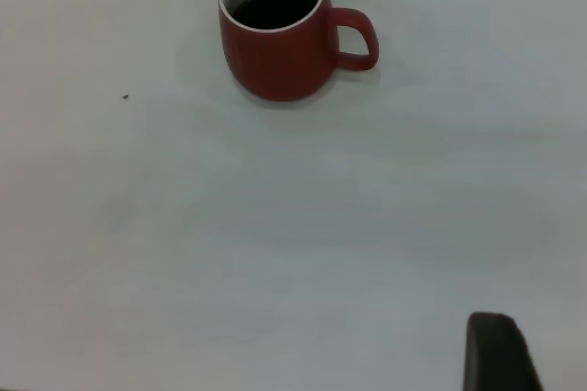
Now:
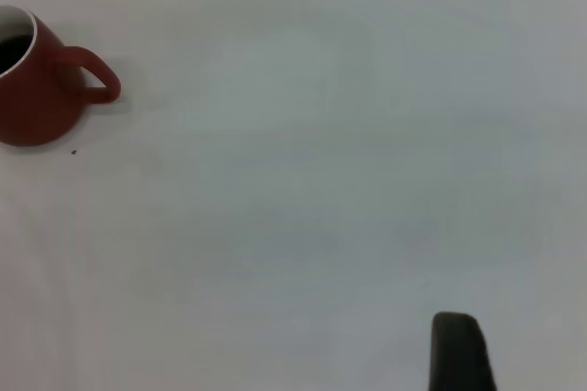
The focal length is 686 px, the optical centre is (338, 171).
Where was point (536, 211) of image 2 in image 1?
[575, 233]
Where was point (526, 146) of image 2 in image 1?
[574, 166]
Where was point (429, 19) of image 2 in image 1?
[494, 25]
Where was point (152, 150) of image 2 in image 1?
[201, 113]
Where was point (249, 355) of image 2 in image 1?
[269, 328]
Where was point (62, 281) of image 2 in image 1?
[97, 226]
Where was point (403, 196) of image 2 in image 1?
[443, 196]
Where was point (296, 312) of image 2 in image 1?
[321, 293]
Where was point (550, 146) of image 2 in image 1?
out of view
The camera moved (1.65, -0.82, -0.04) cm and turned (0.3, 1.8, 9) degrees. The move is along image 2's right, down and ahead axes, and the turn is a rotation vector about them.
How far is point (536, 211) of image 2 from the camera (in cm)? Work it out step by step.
In image 1: (575, 233)
Lens distortion: small
Corrected for the turn = (575, 233) rotated by (-0.3, -1.8, -9) degrees = (558, 200)
Shift in x = 558 - 536 = 22 px
Pixels from centre = 558 - 338 = 220 px
Depth = (focal length × move right - pixels from centre × move ahead) / shift = (686 × 1.65 - 220 × (-0.04)) / 22 = (1131.9 - (-8.8)) / 22 = 1140.7 / 22 = 51.9 cm
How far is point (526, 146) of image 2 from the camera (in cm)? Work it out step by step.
In image 1: (574, 166)
Lens distortion: small
Corrected for the turn = (574, 166) rotated by (-0.3, -1.8, -9) degrees = (547, 135)
Shift in x = 547 - 526 = 21 px
Pixels from centre = 547 - 338 = 209 px
Depth = (focal length × move right - pixels from centre × move ahead) / shift = (686 × 1.65 - 209 × (-0.04)) / 21 = (1131.9 - (-8.36)) / 21 = 1140.26 / 21 = 54.3 cm
